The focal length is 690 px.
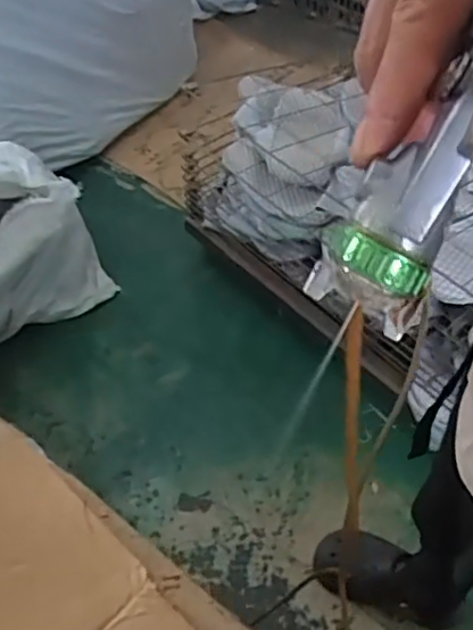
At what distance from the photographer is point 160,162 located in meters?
2.100

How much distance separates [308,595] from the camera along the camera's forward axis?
1.331m

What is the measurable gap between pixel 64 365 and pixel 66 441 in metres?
0.202

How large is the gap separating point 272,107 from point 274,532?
947 mm

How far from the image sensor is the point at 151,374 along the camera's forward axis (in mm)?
1680

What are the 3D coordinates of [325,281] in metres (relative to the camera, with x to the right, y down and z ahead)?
(0.198, -0.076, 1.484)

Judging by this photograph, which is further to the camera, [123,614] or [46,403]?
[46,403]

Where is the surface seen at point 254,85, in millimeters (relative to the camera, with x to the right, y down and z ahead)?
(47, -583, 1706)

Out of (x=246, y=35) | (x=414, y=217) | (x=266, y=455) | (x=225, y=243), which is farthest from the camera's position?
(x=246, y=35)

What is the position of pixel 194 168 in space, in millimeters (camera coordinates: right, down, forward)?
(-99, -366, 1697)

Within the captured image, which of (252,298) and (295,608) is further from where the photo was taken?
(252,298)

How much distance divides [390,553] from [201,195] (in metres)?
0.948

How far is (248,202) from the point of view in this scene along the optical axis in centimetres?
156.9

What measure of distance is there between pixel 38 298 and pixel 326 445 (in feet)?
2.524

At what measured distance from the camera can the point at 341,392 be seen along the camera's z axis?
154.7cm

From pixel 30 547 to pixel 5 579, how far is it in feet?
0.102

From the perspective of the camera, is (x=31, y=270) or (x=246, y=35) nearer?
(x=31, y=270)

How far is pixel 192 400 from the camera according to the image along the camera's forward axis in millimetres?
1633

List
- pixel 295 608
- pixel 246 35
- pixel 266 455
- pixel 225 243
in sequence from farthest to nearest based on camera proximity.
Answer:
pixel 246 35, pixel 225 243, pixel 266 455, pixel 295 608

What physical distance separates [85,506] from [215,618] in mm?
159

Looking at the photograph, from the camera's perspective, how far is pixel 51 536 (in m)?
0.662

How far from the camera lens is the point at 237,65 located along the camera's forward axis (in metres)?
2.479

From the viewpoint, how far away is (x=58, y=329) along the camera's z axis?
1748 mm
